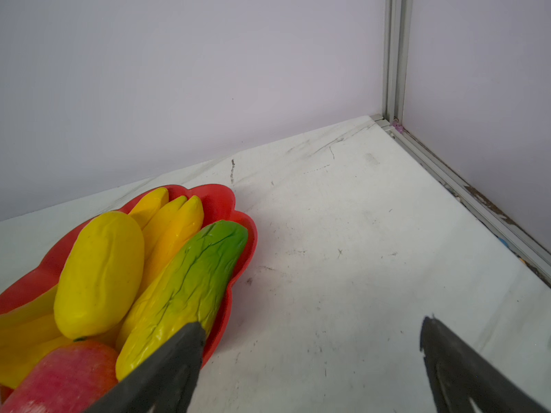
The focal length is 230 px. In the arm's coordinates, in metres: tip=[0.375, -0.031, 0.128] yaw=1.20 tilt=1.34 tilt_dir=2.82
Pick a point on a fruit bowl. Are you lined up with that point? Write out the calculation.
Fruit bowl: at (217, 197)
Spot straight below the gripper: (335, 401)
Offset right in the picture ≈ -0.122 m
Offset up in the picture ≈ 0.182 m
Picture right, in the arm's axes = (cos(yaw), sin(yaw)) = (cos(1.20), sin(1.20)) = (0.362, 0.932)
Picture up, in the arm's axes = (-sin(yaw), cos(yaw)) = (-0.932, 0.362)
Move = offset right × picture right + offset up × picture up = -0.122 × (0.362, 0.932) + 0.182 × (-0.932, 0.362) = (-0.214, -0.048) m
Target = tip + move = (0.375, -0.031) + (-0.214, -0.048) = (0.161, -0.079) m
Distance to move = √((-0.214)² + (-0.048)²) = 0.219 m
Lined up (within 0.02 m)? 0.219 ≥ 0.02, so no
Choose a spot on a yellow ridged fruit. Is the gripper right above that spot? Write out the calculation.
Yellow ridged fruit: at (103, 270)
Spot straight below the gripper: (335, 401)
Offset right in the picture ≈ -0.171 m
Offset up in the picture ≈ 0.069 m
Picture right, in the arm's axes = (cos(yaw), sin(yaw)) = (cos(1.20), sin(1.20)) = (0.362, 0.932)
Picture up, in the arm's axes = (-sin(yaw), cos(yaw)) = (-0.932, 0.362)
Move = offset right × picture right + offset up × picture up = -0.171 × (0.362, 0.932) + 0.069 × (-0.932, 0.362) = (-0.126, -0.134) m
Target = tip + move = (0.375, -0.031) + (-0.126, -0.134) = (0.249, -0.165) m
Distance to move = √((-0.126)² + (-0.134)²) = 0.184 m
Lined up (within 0.02 m)? 0.184 ≥ 0.02, so no
